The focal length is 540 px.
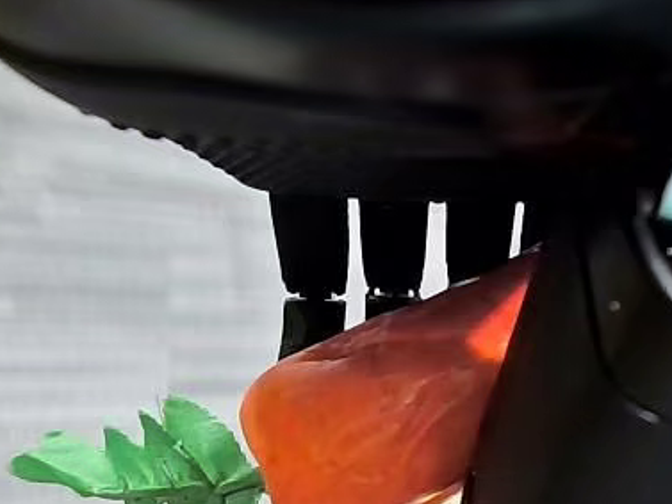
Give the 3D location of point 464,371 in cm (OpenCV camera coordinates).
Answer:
(2.1, 2.0, 8.8)

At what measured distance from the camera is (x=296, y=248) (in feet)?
0.435

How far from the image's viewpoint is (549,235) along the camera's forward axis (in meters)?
0.067

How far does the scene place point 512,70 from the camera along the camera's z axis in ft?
0.164

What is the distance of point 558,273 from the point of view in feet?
0.202

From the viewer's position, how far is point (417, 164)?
0.237ft

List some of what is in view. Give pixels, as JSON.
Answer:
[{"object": "carrot", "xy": [378, 414]}]

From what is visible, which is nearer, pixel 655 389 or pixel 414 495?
pixel 655 389

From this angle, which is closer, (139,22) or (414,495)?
(139,22)

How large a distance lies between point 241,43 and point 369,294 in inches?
3.79

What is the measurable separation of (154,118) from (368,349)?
0.164 feet

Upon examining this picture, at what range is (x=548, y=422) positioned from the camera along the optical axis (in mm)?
62

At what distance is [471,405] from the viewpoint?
0.086 metres

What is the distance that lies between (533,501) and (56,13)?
0.071 m

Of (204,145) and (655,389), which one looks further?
(204,145)

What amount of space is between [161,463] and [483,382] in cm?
10.3

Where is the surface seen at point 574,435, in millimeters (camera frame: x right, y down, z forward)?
(28, 22, 58)

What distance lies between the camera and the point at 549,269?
64 millimetres
